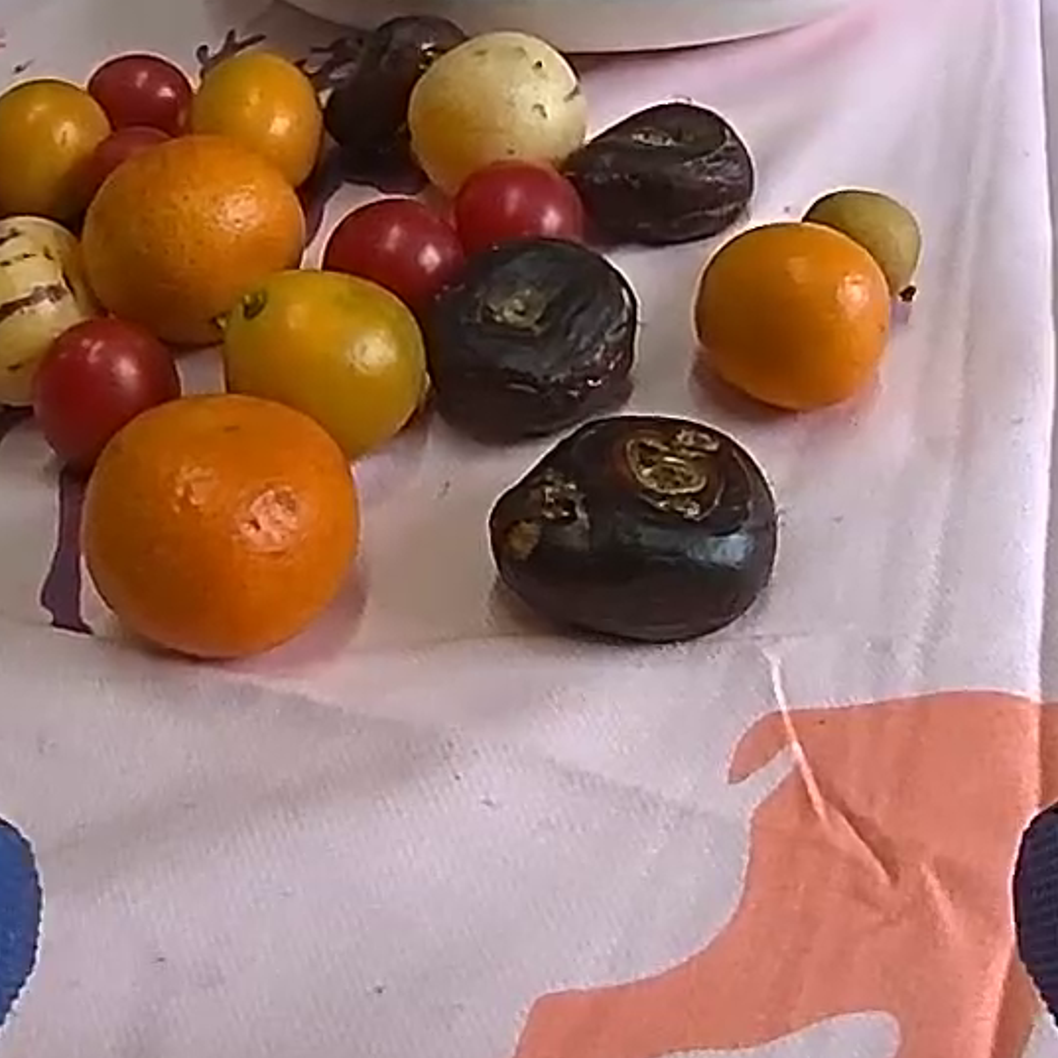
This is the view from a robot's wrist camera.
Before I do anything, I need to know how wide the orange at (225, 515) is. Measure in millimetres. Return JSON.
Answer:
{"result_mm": 44}
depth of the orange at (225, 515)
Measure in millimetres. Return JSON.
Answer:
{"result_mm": 178}
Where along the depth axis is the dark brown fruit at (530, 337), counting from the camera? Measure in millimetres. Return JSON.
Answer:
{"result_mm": 224}
